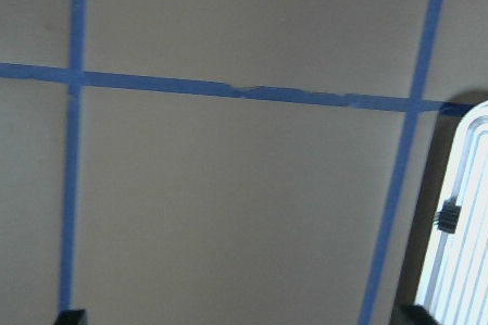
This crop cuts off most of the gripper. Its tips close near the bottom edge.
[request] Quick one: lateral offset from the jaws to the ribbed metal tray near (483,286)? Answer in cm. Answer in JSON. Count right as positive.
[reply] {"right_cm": 21.2}
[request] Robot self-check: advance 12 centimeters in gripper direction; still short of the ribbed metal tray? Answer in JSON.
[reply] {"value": true}
